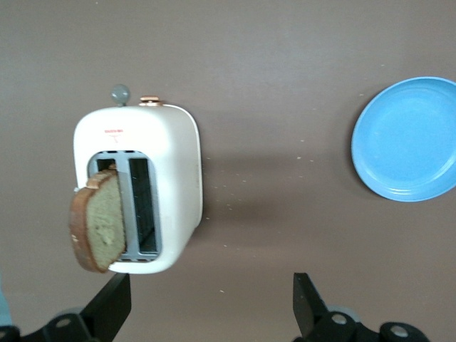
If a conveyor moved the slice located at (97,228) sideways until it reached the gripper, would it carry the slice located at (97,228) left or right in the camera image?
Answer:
right
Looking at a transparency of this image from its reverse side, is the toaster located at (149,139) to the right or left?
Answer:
right
